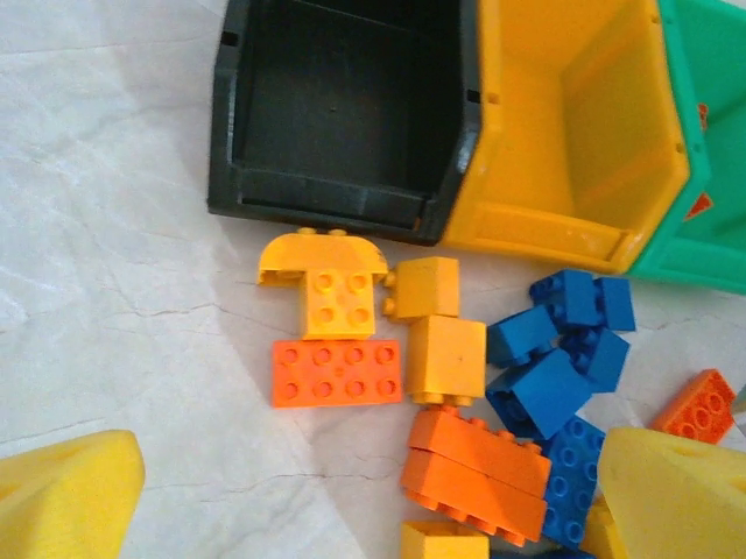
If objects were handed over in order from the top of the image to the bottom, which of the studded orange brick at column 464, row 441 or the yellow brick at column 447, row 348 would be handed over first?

the yellow brick

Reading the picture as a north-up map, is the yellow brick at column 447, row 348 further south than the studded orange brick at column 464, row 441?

no

